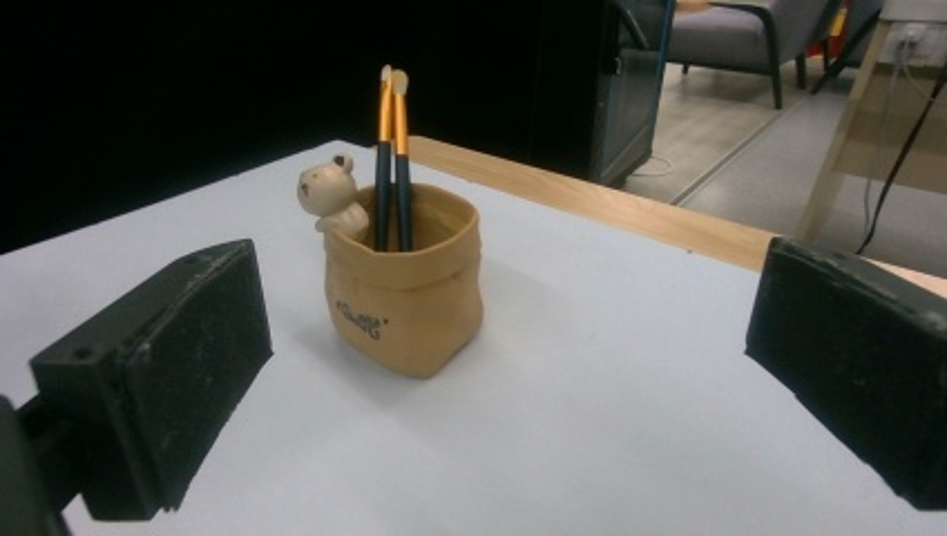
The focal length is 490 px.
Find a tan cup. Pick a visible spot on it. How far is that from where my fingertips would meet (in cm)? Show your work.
Where the fingertips would meet: pixel (511, 296), depth ~ 11.2 cm
Tan cup: pixel (403, 295), depth ~ 21.8 cm
Ahead = object depth - fingertip depth = 21.8 - 11.2 = 10.6 cm
Right of the fingertips ~ -4.0 cm
Down from the fingertips ~ 0.6 cm
Straight-line distance = sqrt(ahead**2 + right**2 + down**2) = sqrt(10.6**2 + (-4.0)**2 + 0.6**2) = 11.3 cm
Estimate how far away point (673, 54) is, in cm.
303.2
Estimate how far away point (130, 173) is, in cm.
95.8
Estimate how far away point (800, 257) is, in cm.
7.0
